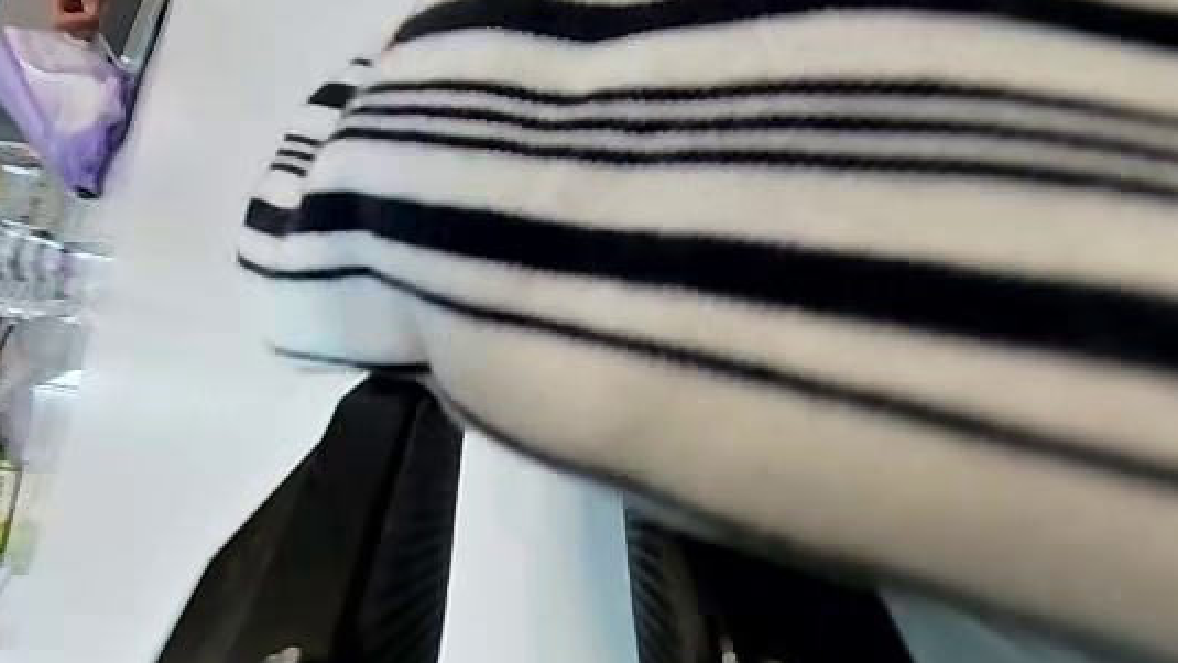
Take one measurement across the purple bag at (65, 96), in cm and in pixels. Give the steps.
Physical size ≈ 9.5 cm
Endpoints: (25, 137), (104, 58)
Apparent size = √((104 − 25)² + (137 − 58)²) = 112 px
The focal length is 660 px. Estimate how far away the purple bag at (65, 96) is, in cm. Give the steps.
Depth = focal length × physical size / apparent size = 660 × 9.5 / 112 = 56.0 cm
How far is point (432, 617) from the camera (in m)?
0.069
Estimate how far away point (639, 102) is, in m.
0.064
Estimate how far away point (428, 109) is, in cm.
7.3
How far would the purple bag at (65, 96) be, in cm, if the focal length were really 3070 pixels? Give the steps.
Depth = focal length × physical size / apparent size = 3070 × 9.5 / 112 = 260.4 cm
